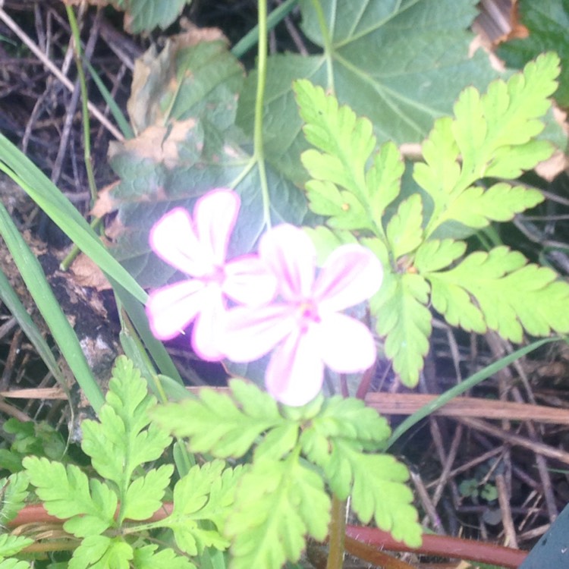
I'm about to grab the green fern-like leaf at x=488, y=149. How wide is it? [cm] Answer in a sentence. The width across the green fern-like leaf at x=488, y=149 works out to 1.3 cm.
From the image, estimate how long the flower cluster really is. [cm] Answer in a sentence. The overall length of the flower cluster works out to 2.5 cm.
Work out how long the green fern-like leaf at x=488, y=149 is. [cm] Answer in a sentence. From one end to the other, the green fern-like leaf at x=488, y=149 is roughly 2.3 cm.
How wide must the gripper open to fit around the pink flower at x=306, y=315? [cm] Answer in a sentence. In reality, the pink flower at x=306, y=315 is 1.7 cm wide.
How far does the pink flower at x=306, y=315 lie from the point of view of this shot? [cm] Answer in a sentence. Seen from the camera, the pink flower at x=306, y=315 lies at a depth of 9.5 cm.
